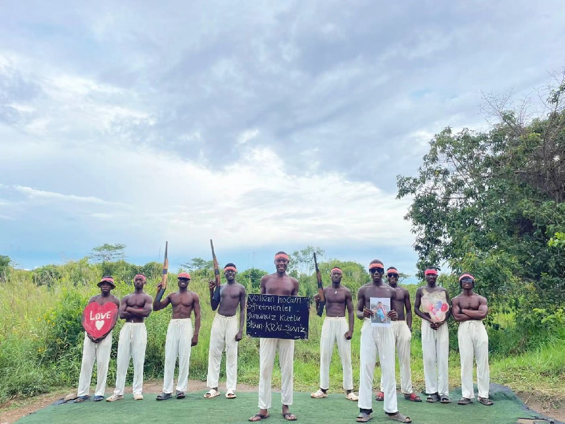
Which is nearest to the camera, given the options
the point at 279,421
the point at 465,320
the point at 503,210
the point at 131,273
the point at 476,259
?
the point at 279,421

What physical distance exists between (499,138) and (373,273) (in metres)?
10.3

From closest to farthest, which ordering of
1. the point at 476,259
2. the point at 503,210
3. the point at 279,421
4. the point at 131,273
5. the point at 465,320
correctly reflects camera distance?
the point at 279,421 → the point at 465,320 → the point at 476,259 → the point at 503,210 → the point at 131,273

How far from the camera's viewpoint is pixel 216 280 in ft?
25.3

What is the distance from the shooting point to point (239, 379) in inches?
394

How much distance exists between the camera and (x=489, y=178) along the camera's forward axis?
45.0ft

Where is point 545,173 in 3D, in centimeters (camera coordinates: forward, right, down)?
(1290, 779, -115)

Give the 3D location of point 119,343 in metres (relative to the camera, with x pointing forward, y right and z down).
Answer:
(7.35, -2.75, 2.22)

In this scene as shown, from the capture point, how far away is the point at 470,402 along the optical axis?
7094mm

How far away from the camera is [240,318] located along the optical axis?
25.3 ft

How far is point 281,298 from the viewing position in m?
6.19

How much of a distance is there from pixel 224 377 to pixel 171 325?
327 cm

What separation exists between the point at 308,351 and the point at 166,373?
6.29 meters

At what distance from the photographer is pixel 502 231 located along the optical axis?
41.5ft

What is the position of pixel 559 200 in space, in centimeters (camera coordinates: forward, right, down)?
(1291, 821, -34)

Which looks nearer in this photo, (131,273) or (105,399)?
(105,399)

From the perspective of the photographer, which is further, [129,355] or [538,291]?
[538,291]

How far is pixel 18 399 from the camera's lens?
8336 millimetres

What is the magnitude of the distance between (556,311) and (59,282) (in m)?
13.1

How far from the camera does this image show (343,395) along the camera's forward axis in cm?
776

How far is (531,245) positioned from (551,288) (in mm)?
1344

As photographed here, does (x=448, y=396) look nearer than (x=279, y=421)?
No

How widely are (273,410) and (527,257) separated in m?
9.41
